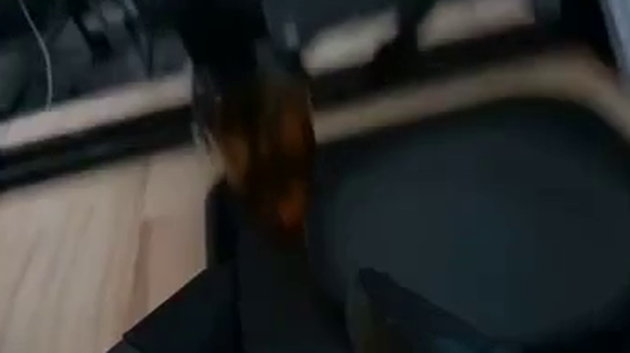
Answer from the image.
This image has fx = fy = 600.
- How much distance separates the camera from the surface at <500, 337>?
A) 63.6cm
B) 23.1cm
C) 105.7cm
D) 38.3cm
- D
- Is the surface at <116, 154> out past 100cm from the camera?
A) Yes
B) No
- B
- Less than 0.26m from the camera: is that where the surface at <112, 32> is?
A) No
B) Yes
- A
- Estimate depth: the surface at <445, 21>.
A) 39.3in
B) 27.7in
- B
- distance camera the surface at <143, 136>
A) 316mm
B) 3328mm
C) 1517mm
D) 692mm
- D
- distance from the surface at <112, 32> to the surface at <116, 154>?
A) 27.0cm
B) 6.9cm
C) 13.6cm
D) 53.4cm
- A
